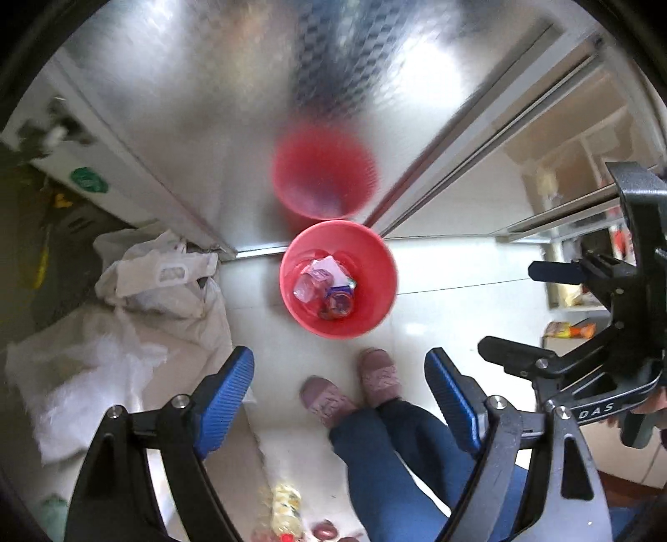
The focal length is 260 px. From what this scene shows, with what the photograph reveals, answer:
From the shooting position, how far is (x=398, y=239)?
744mm

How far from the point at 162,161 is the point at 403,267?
660 mm

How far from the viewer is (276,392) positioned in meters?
0.632

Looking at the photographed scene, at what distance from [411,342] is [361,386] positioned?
0.630ft

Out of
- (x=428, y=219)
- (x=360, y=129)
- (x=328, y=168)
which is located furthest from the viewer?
(x=428, y=219)

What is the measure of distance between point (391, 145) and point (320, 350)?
0.539 metres

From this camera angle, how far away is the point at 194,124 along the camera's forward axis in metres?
0.169

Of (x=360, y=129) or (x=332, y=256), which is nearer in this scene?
(x=360, y=129)

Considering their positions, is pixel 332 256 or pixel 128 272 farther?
pixel 332 256

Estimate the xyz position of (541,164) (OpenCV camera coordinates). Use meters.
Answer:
(0.327, -0.185, 0.282)

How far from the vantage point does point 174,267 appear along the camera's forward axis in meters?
0.416

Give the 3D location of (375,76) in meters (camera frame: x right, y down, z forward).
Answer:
(0.030, -0.162, 0.154)

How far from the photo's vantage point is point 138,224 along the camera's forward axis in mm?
303

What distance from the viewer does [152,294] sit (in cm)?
39.1

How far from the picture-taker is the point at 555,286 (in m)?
0.784

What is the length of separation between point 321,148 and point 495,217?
550 millimetres

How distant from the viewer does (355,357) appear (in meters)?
0.677
